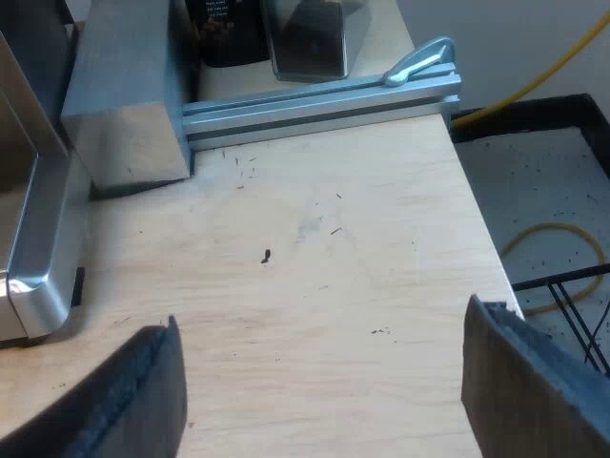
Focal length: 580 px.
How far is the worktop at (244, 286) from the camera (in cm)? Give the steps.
True size: about 30.5 cm
Endpoints: (85, 286), (508, 286)
Apparent size = 508 - 85 = 423 px
Depth = focal length * true size / apparent size = 580 * 30.5 / 423 = 41.8 cm
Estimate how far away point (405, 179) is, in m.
0.472
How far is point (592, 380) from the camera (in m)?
0.084
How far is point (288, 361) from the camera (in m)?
0.376
